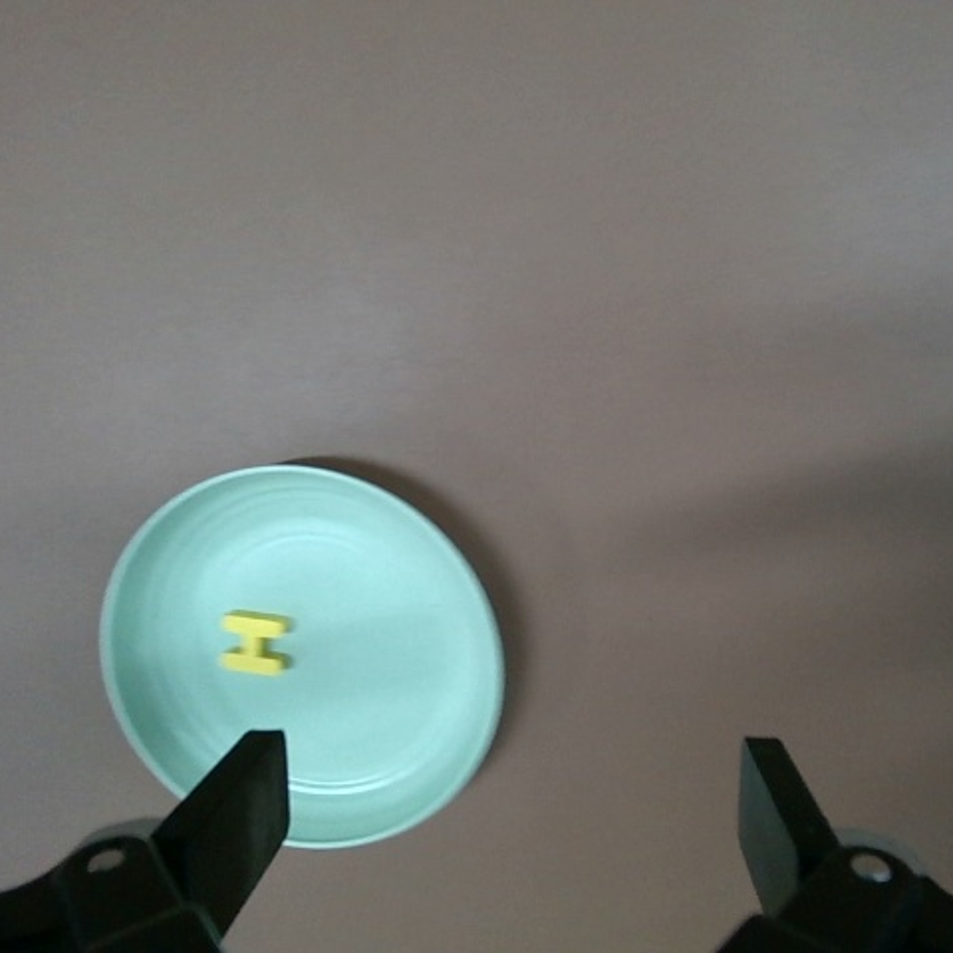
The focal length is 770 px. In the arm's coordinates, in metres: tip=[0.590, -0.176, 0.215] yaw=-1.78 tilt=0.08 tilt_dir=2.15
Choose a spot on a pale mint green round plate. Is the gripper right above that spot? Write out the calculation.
Pale mint green round plate: at (388, 695)
Spot straight below the gripper: (569, 545)
Offset right in the image ≈ -0.095 m
Offset up in the image ≈ -0.078 m
Image right, in the arm's axes = (cos(yaw), sin(yaw)) = (cos(-1.78), sin(-1.78)) = (-0.208, -0.978)
Image up, in the arm's axes = (-sin(yaw), cos(yaw)) = (0.978, -0.208)
Move = offset right × image right + offset up × image up = -0.095 × (-0.208, -0.978) + (-0.078) × (0.978, -0.208) = (-0.057, 0.109) m
New position = tip + move = (0.590, -0.176) + (-0.057, 0.109) = (0.533, -0.067) m
Distance to move = √((-0.057)² + 0.109²) = 0.123 m
Lined up (within 0.02 m)? 0.123 ≥ 0.02, so no
